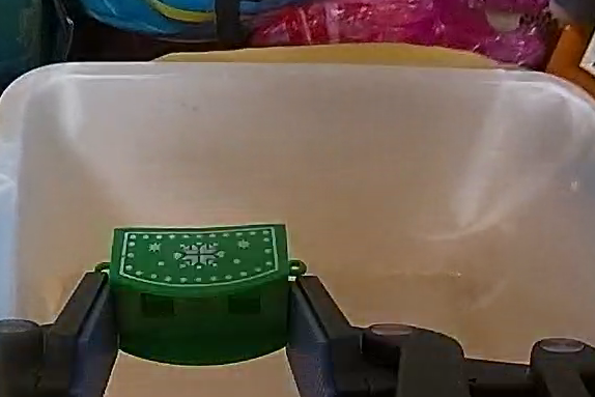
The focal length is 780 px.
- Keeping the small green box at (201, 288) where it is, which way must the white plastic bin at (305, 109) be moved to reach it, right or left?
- left
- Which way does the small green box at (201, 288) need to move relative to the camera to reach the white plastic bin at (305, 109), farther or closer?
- farther
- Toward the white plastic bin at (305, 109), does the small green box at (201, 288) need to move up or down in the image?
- up
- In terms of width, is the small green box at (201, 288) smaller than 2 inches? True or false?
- true
